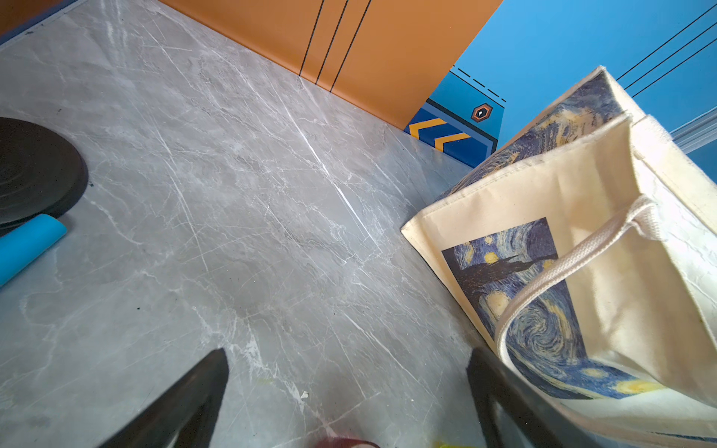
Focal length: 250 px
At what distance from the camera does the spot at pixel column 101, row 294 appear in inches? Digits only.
8.6

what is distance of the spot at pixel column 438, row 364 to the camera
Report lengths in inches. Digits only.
13.4

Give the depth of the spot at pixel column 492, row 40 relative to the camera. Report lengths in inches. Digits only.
18.8

